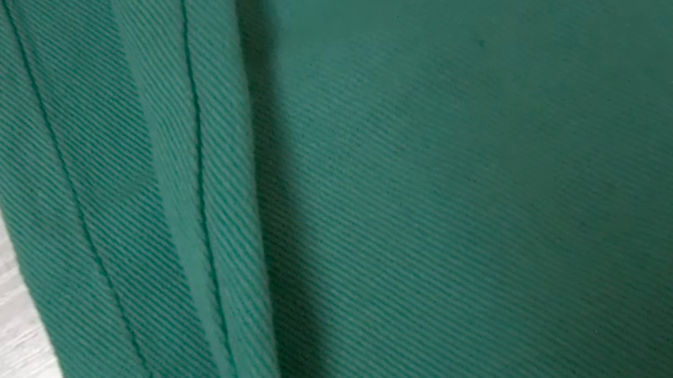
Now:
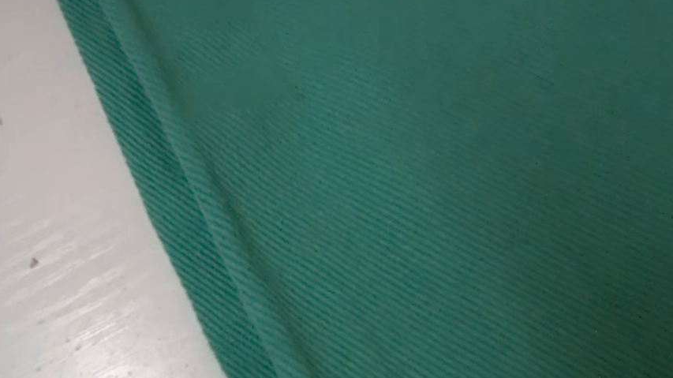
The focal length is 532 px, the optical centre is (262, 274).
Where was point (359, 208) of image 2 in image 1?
[166, 295]
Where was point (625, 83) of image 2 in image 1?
[414, 156]
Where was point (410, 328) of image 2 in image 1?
out of view
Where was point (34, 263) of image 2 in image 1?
out of view
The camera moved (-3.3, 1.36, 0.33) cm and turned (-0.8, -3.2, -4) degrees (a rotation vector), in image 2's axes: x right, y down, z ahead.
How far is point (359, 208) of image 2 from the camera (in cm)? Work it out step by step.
Match in image 1: (166, 295)
Lens distortion: small
Corrected for the turn = (166, 295) rotated by (0.8, 3.2, 4) degrees = (195, 282)
Shift in x = 195 - 359 = -164 px
Pixels from centre = 195 - 262 = -67 px
Depth = (focal length * move right - pixels from centre * move ahead) / shift = (532 * (-3.3) - (-67) * 0.33) / (-164) = (-1755.6 - (-22.11)) / (-164) = -1733.49 / (-164) = 10.6 cm
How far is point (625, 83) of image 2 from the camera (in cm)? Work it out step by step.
Match in image 1: (414, 156)
Lens distortion: small, but non-square pixels can throw off triangulation
Depth by eye ~ 10.7 cm
